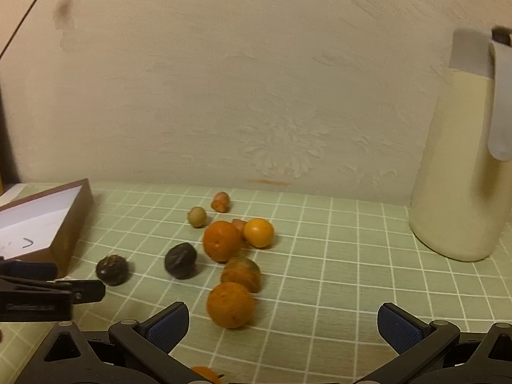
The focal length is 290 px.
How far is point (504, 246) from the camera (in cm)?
32.8
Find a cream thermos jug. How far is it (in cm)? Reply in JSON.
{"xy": [469, 175], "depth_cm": 24.9}
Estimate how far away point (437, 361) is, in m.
0.070
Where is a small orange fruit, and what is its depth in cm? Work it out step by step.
Pixel: (230, 306)
Edges: (216, 286), (244, 324)
Size in pixels = sqrt((244 - 216)**2 + (324 - 286)**2) = 47 px
Actual size ~ 3.9 cm
Distance = focal length * actual size / size in pixels = 290 * 3.9 / 47 = 24.1 cm
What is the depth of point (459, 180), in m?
0.260
